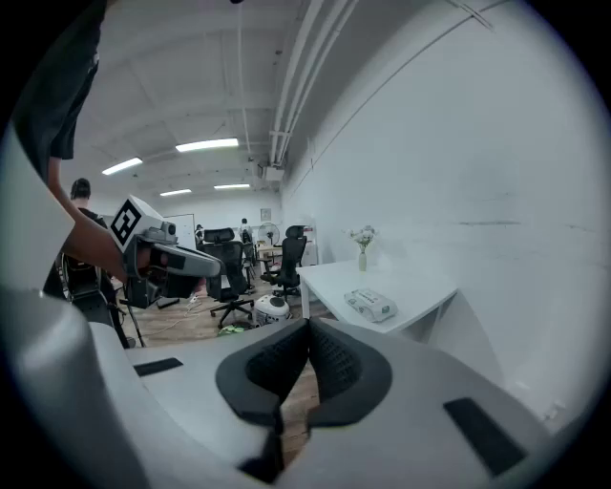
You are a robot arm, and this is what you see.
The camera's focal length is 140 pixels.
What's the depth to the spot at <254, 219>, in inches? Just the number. 223.6
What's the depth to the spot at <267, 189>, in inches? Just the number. 229.9
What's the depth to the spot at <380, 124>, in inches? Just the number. 38.7
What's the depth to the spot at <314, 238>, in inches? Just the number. 106.9
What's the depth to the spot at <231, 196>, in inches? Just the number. 212.3
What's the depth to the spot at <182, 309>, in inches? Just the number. 81.2
